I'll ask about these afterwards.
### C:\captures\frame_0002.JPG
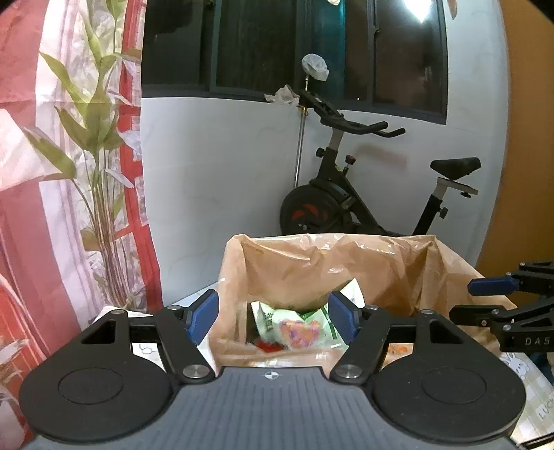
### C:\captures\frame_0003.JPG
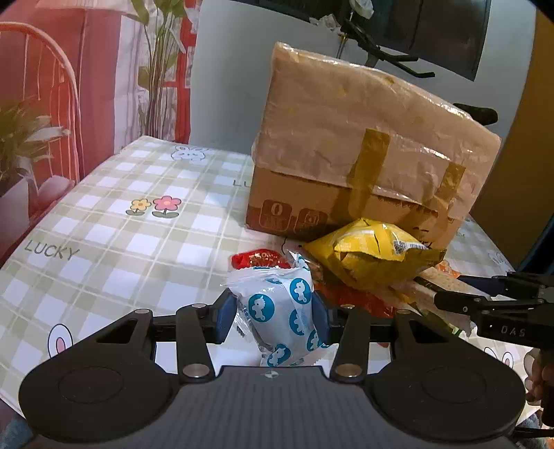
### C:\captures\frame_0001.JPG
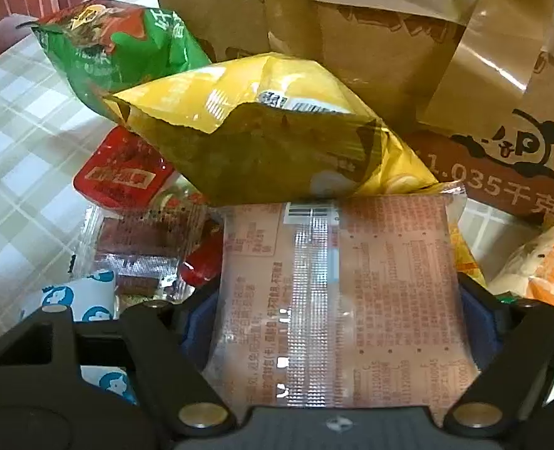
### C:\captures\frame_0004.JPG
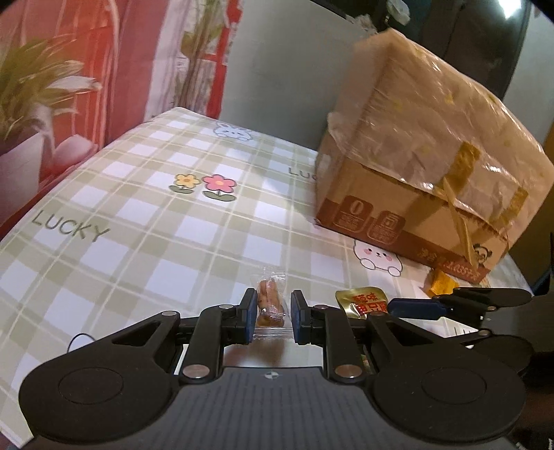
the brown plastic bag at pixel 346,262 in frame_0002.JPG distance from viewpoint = 341 mm
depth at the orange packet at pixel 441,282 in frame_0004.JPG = 268 mm
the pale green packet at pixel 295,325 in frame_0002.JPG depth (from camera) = 307 mm
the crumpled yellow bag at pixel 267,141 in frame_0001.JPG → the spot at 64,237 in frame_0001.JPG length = 175 mm
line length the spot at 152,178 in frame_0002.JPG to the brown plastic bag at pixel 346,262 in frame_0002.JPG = 885 mm
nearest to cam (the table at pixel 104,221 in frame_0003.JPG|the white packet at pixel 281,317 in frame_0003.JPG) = the white packet
